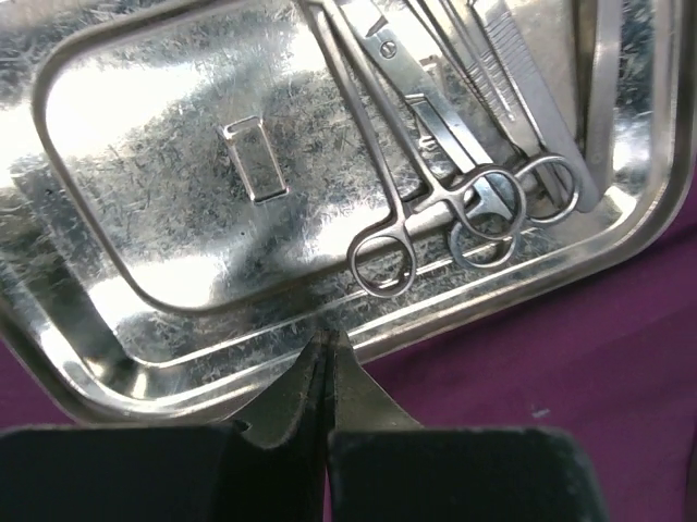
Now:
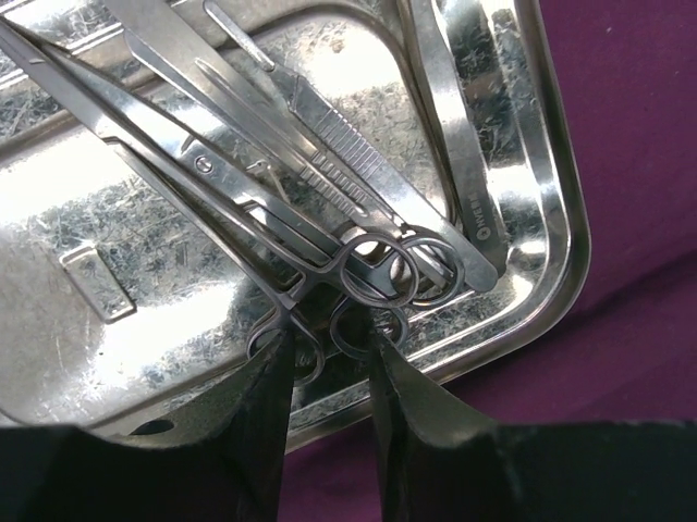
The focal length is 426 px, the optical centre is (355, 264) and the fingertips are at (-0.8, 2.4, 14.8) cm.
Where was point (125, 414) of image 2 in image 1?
[247, 300]
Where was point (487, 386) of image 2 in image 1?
[578, 299]
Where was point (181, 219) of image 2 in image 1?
[349, 103]
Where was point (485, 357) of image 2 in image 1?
[578, 273]
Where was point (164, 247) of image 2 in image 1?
[326, 129]
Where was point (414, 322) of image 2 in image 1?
[523, 235]
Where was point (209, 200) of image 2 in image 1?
[382, 87]
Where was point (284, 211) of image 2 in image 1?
[446, 108]
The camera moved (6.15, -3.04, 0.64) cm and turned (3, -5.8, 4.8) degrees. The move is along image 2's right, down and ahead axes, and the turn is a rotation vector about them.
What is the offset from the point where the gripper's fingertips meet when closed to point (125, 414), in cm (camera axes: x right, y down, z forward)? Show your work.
In image 1: (247, 300)
Lens distortion: small
Corrected for the turn = (247, 300) rotated by (-3, 5.8, -4.8) degrees = (296, 329)
Disparity in x = 296 − 125 = 171 px
Pixels from centre = 296 − 355 = -59 px
Depth = (focal length × move right − pixels from centre × move ahead) / disparity = (426 × 6.15 − (-59) × 0.64) / 171 = (2619.9 − (-37.76)) / 171 = 2657.66 / 171 = 15.5 cm
Right of the camera = (x − centre x) × depth / focal length = (125 − 355) × 15.5 / 426 = -8.4 cm
Down from the camera = (y − centre y) × depth / focal length = (414 − 264) × 15.5 / 426 = 5.5 cm
From the fingertips = (right, down, depth) − fingertips = (-8.4, 5.5, 15.5) − (-0.8, 2.4, 14.8) = (-7.6, 3.1, 0.7) cm
If I closed now, would that point be between the fingertips? no
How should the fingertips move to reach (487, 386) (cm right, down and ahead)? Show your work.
In image 1: (578, 299)
Lens distortion: small
Corrected for the turn = (578, 299) rotated by (-3, 5.8, -4.8) degrees = (641, 302)
Disparity in x = 641 − 487 = 154 px
Pixels from centre = 641 − 355 = 286 px
Depth = (focal length × move right − pixels from centre × move ahead) / disparity = (426 × 6.15 − 286 × 0.64) / 154 = (2619.9 − 183.04) / 154 = 2436.86 / 154 = 15.8 cm
Right of the camera = (x − centre x) × depth / focal length = (487 − 355) × 15.8 / 426 = 4.9 cm
Down from the camera = (y − centre y) × depth / focal length = (386 − 264) × 15.8 / 426 = 4.5 cm
From the fingertips = (right, down, depth) − fingertips = (4.9, 4.5, 15.8) − (-0.8, 2.4, 14.8) = (5.7, 2.1, 1.0) cm
If I closed now, would that point be between the fingertips? no
